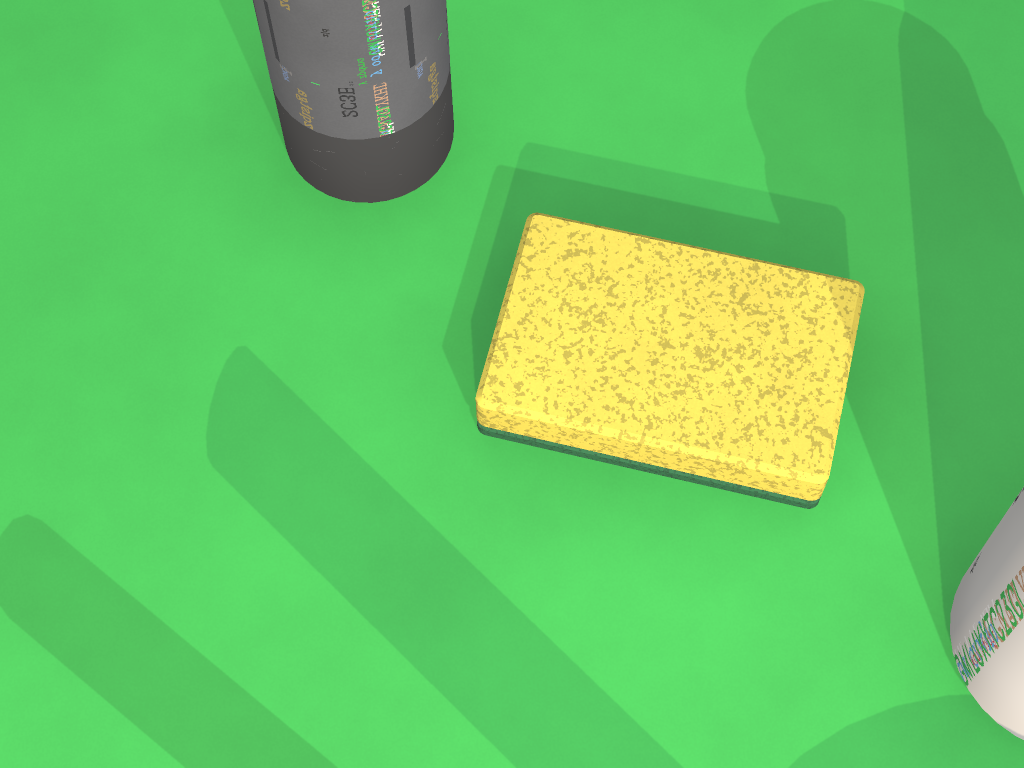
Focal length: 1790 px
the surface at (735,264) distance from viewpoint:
58.0 centimeters
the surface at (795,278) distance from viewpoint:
57.7 centimeters
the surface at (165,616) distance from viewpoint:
55.6 centimeters
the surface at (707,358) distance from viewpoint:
56.5 centimeters
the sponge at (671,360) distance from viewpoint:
56.5 centimeters
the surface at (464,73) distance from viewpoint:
64.2 centimeters
